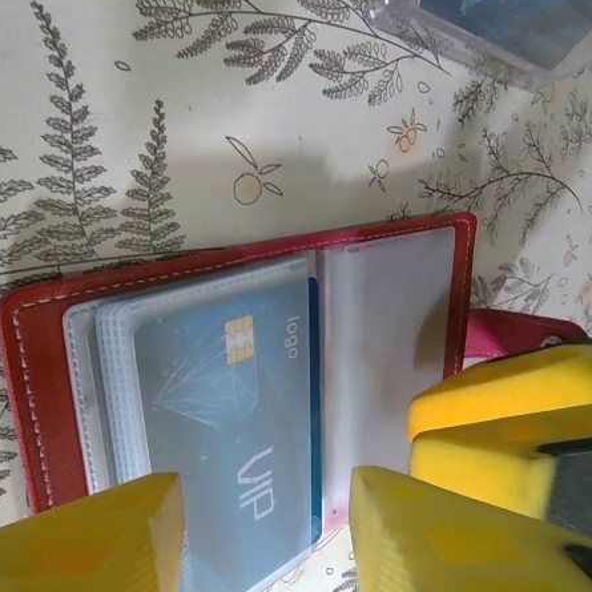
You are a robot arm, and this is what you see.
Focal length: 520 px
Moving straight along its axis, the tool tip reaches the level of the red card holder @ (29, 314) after 2 centimetres.
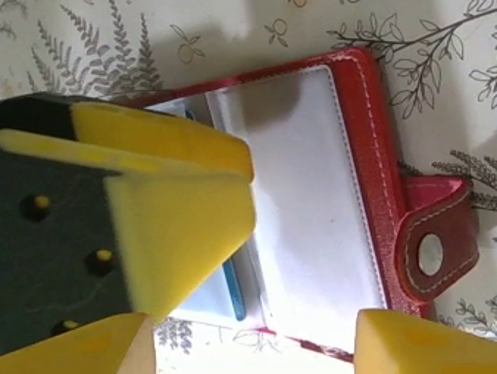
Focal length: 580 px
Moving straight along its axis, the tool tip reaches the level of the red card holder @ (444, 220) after 5 centimetres.
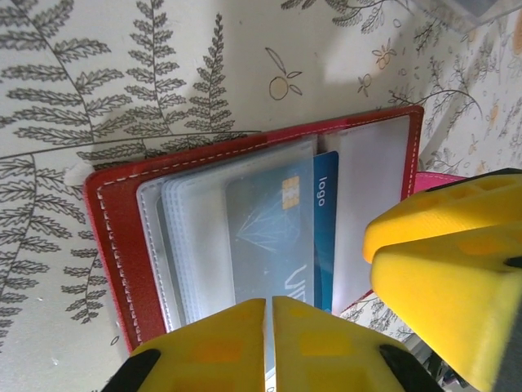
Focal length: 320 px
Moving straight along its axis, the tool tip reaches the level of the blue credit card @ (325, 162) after 5 centimetres.
